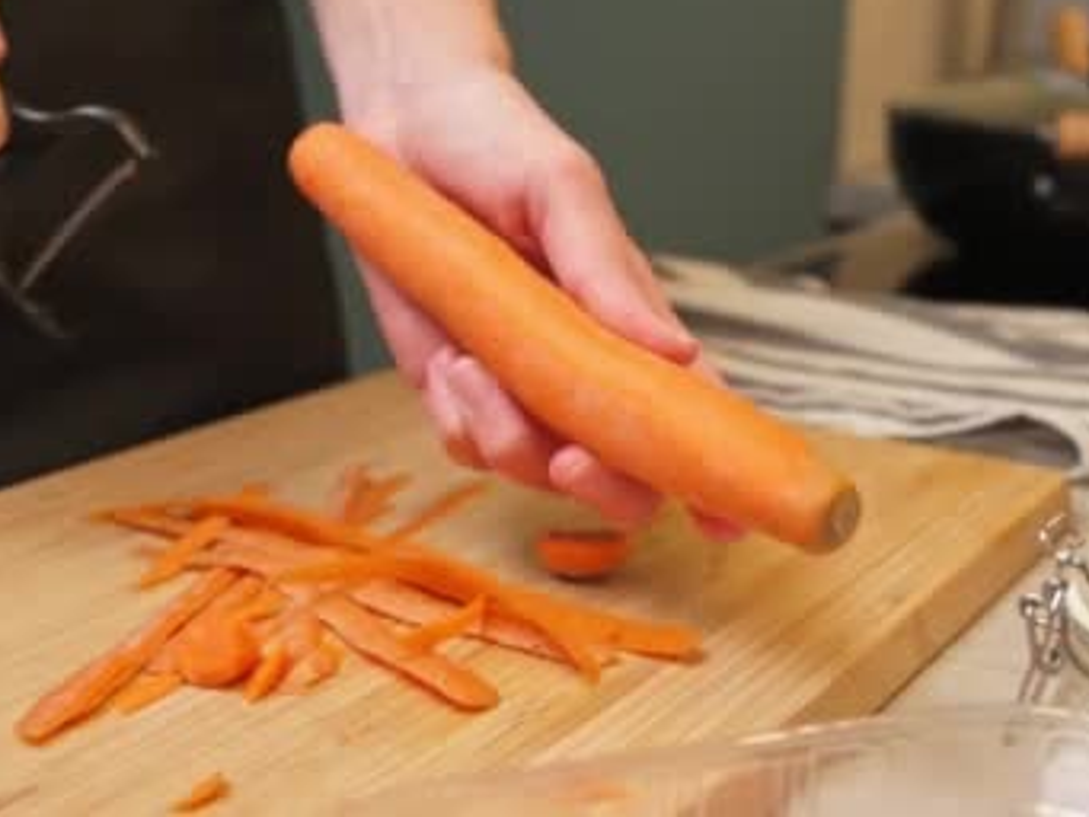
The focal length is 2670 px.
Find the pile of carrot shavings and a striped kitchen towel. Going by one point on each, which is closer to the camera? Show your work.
Pile of carrot shavings: at (330, 607), depth ≈ 90.6 cm
Striped kitchen towel: at (918, 365), depth ≈ 123.9 cm
Depths: 90.6 < 123.9
Closer to the camera: pile of carrot shavings
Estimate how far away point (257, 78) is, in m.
1.16
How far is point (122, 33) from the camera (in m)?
1.08
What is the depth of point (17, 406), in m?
1.05
